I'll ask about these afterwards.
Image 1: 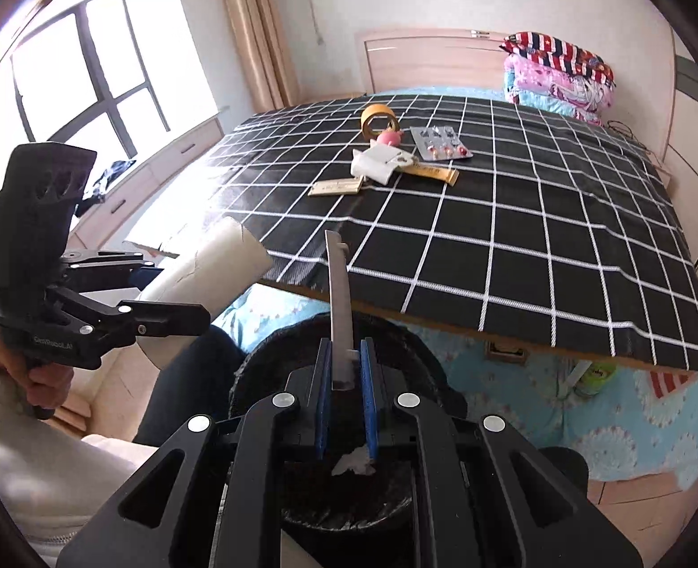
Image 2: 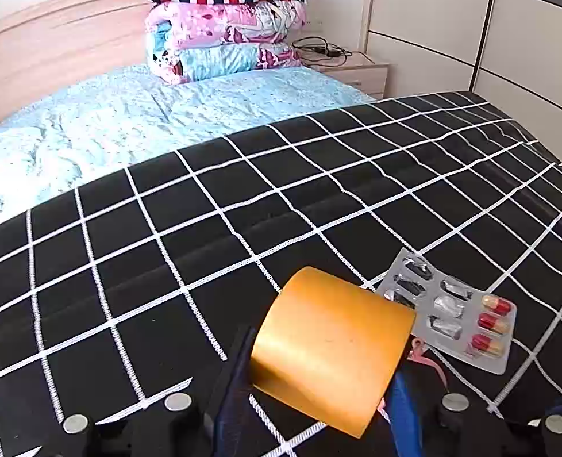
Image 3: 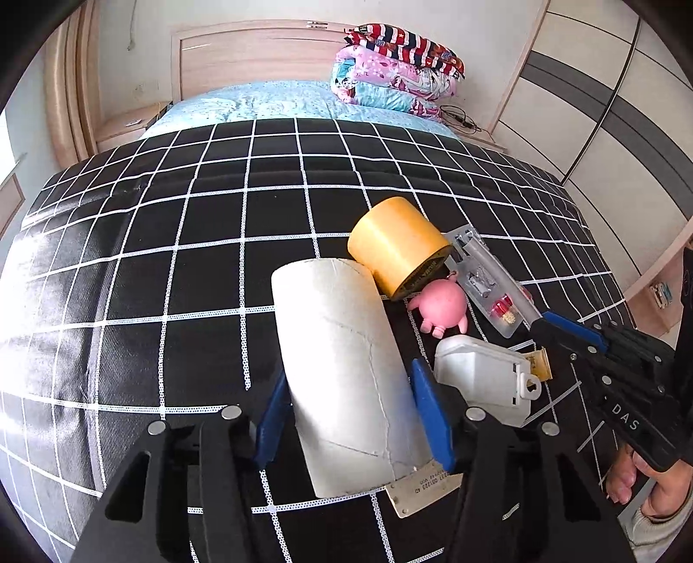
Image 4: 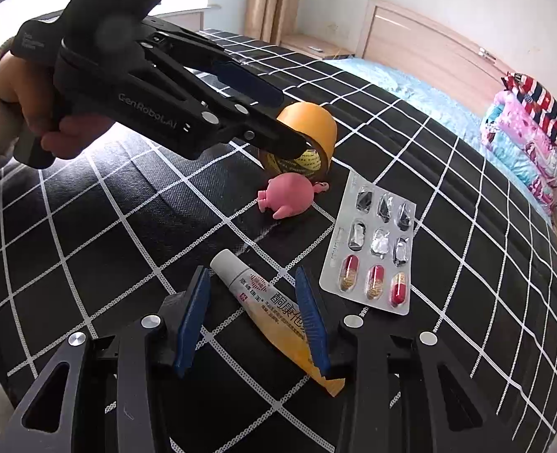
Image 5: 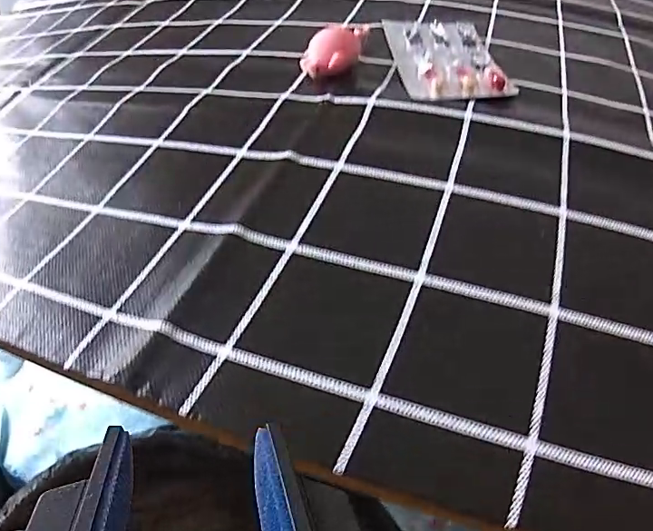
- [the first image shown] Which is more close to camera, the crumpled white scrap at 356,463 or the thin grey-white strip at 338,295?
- The thin grey-white strip
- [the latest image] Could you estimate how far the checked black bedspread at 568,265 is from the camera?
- 0.189 metres
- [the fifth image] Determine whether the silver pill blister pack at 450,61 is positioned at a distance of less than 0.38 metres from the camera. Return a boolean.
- True
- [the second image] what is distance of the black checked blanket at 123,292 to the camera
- 0.195 metres
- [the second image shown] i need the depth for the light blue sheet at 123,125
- 1.001 metres
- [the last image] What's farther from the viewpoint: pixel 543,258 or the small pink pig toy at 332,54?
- The small pink pig toy at 332,54
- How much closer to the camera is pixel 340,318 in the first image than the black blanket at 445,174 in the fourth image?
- 0.075 metres
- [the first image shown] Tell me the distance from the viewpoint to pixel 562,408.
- 0.298 metres
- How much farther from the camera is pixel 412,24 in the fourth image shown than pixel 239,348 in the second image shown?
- 1.012 metres
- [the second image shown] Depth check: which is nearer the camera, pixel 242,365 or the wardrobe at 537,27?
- Pixel 242,365
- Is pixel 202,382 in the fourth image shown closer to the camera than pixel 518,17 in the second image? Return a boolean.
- True
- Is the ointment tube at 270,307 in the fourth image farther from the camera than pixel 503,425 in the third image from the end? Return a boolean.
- True
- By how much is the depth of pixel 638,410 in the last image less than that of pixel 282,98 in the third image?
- 0.882 metres
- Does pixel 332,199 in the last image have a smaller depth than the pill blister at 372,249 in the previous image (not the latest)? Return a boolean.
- False
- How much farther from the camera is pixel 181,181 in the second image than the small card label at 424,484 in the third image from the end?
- 0.168 metres
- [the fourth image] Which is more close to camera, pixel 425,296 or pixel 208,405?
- Pixel 208,405
